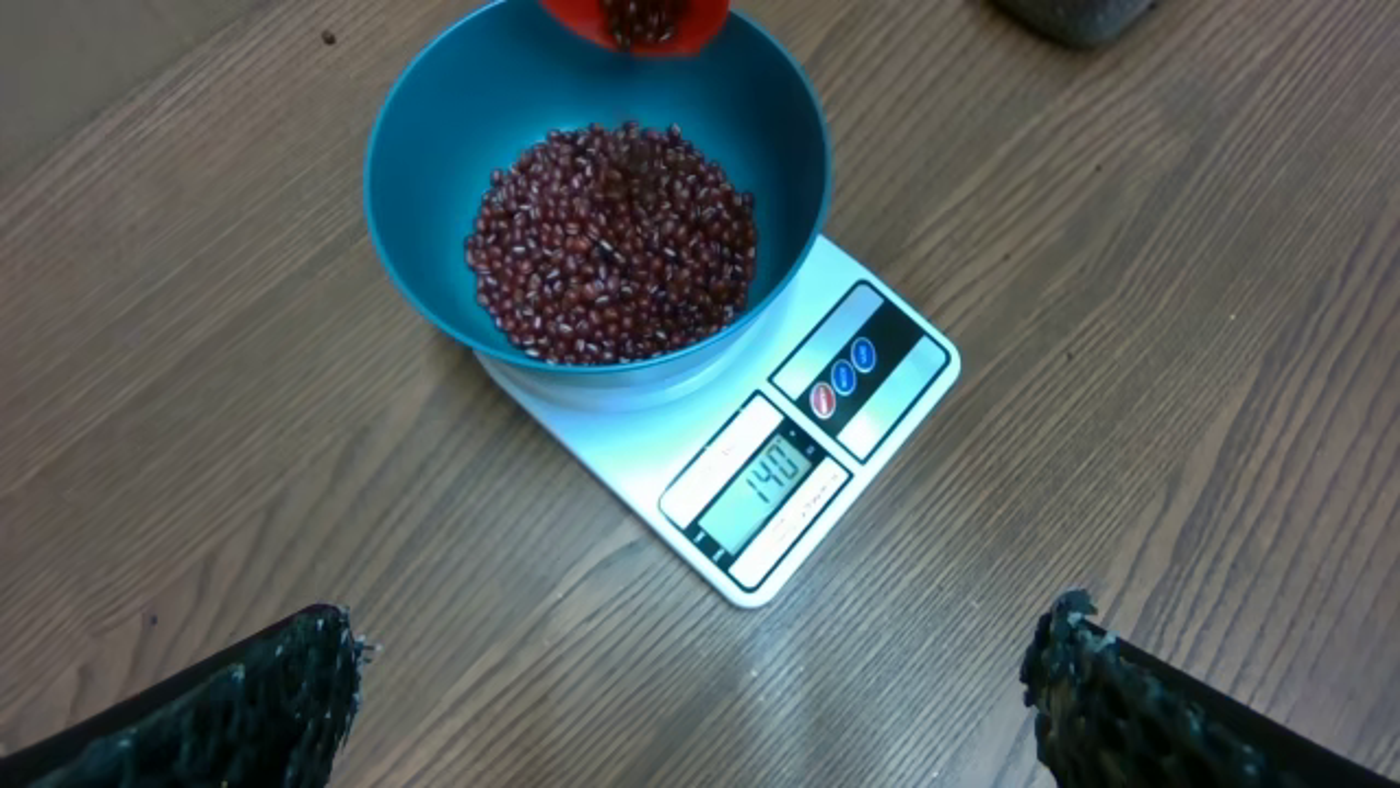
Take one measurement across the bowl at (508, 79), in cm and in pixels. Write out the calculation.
Real size ≈ 16.4 cm
Opposite edges: (365, 175), (826, 205)
Size in pixels = √((826 − 365)² + (205 − 175)²) = 462 px
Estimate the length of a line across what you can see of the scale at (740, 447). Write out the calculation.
Real size ≈ 15.0 cm
Opposite edges: (615, 488), (840, 249)
Size in pixels = √((840 − 615)² + (488 − 249)²) = 328 px
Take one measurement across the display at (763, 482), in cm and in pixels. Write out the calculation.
Real size ≈ 5.2 cm
Opposite edges: (714, 540), (795, 447)
Size in pixels = √((795 − 714)² + (540 − 447)²) = 123 px
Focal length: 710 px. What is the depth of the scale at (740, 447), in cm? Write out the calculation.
Distance from the camera = focal length × real size ÷ size in pixels = 710 × 15.0 ÷ 328 = 32.5 cm
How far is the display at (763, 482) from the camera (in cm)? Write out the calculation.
Distance from the camera = focal length × real size ÷ size in pixels = 710 × 5.2 ÷ 123 = 30.0 cm
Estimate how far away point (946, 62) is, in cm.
39.5
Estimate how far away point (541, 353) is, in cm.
28.5
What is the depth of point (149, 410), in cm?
33.4
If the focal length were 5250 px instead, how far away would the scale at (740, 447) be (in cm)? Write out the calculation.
Distance from the camera = focal length × real size ÷ size in pixels = 5250 × 15.0 ÷ 328 = 240.1 cm
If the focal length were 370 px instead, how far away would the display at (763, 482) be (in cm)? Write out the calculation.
Distance from the camera = focal length × real size ÷ size in pixels = 370 × 5.2 ÷ 123 = 15.6 cm
